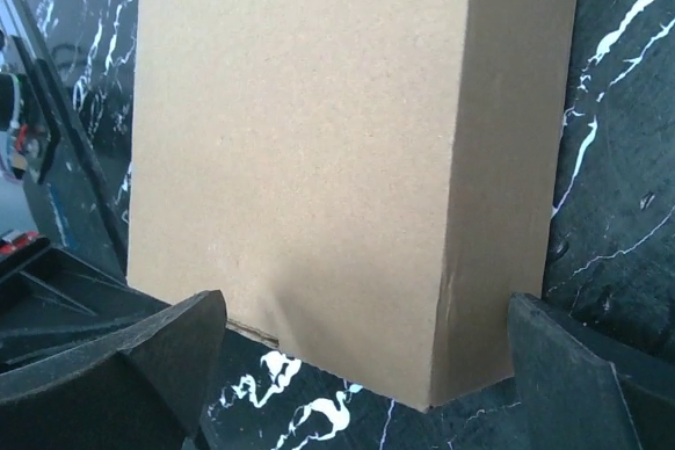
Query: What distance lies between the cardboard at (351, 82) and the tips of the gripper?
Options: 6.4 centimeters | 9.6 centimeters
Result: 6.4 centimeters
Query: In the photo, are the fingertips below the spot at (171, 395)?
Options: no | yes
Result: no
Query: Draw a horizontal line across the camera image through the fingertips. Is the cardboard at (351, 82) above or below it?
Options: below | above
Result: above
